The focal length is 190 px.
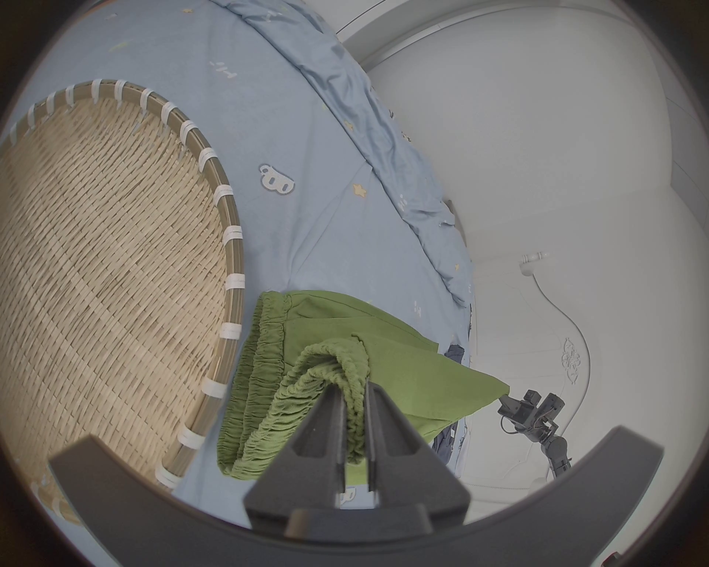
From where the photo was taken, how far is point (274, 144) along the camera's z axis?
0.215 metres

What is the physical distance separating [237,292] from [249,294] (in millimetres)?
83

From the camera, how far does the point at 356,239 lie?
0.318 metres

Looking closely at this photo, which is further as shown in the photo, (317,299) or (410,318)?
(410,318)

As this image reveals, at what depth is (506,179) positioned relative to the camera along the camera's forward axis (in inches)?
43.19

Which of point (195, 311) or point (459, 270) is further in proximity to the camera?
point (459, 270)

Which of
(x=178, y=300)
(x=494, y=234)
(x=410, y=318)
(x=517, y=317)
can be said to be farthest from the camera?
(x=494, y=234)

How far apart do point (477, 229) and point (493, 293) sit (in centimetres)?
76.7

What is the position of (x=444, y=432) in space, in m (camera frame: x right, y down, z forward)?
(0.290, 0.478, 0.482)

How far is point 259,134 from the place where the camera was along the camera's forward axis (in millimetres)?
197

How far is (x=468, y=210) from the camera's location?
4.633 ft

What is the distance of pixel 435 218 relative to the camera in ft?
1.880

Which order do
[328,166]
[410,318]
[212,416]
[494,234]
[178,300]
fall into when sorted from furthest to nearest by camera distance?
[494,234] → [410,318] → [328,166] → [178,300] → [212,416]

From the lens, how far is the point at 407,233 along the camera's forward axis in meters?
0.497

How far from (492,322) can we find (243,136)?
1.292 m

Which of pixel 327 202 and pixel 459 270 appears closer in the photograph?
pixel 327 202

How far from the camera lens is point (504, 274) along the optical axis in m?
1.065

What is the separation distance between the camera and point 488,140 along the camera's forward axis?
0.939 m

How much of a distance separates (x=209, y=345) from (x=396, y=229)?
433 millimetres

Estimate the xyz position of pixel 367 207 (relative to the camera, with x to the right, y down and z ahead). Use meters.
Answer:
(0.026, -0.150, 0.363)

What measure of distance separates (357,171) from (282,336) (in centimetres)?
35.3

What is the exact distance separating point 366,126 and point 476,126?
3.765ft

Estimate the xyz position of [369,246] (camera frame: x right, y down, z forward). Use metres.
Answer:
(0.027, -0.067, 0.342)
